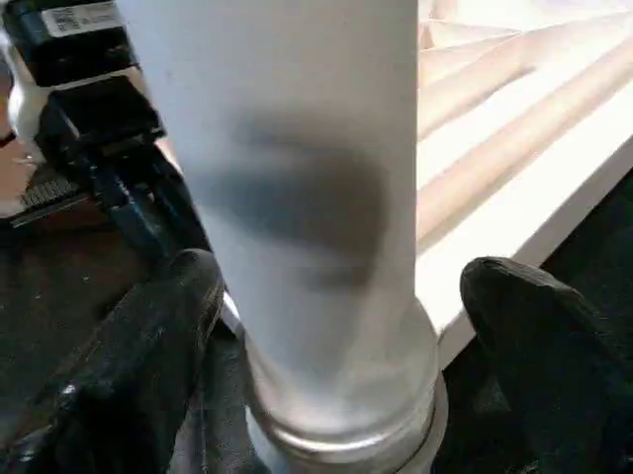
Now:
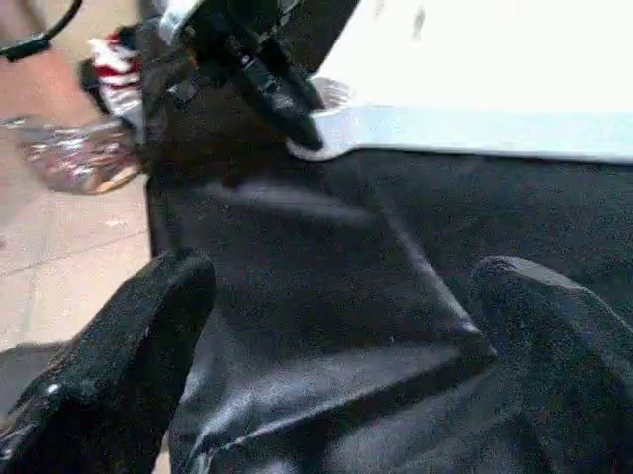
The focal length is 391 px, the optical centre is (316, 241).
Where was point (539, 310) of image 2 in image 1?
on the gripper
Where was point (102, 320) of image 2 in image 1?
on the gripper
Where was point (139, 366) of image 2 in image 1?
on the gripper
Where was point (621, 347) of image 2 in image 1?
on the gripper
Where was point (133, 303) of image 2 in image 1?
on the gripper
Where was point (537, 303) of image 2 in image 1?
on the gripper
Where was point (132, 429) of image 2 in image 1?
on the gripper
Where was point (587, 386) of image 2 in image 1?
on the gripper
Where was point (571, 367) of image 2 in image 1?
on the gripper
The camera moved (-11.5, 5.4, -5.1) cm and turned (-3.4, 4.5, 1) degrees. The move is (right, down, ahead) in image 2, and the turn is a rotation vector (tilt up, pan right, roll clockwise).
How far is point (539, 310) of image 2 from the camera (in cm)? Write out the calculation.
In image 1: it moves with the camera, so can't triangulate
Depth ≈ 7.3 cm
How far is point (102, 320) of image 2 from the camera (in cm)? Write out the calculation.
In image 1: it moves with the camera, so can't triangulate
Depth ≈ 6.9 cm
